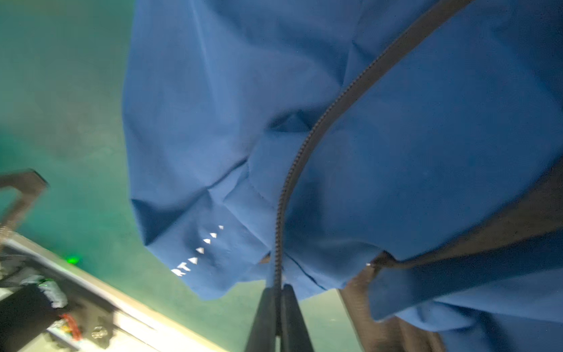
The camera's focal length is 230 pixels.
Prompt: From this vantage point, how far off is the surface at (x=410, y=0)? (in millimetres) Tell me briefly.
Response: The camera sees the surface at (x=410, y=0) at a depth of 115 millimetres.

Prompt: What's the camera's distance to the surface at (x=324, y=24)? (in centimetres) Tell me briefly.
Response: The surface at (x=324, y=24) lies at roughly 12.7 centimetres from the camera.

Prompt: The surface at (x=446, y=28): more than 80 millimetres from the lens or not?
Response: Yep.

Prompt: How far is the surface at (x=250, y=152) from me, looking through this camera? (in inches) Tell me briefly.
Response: Seen from the camera, the surface at (x=250, y=152) lies at a depth of 6.0 inches.

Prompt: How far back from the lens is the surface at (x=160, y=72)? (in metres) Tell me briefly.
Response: The range from the camera to the surface at (x=160, y=72) is 0.151 metres.

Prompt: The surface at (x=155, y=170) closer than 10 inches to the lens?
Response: Yep.

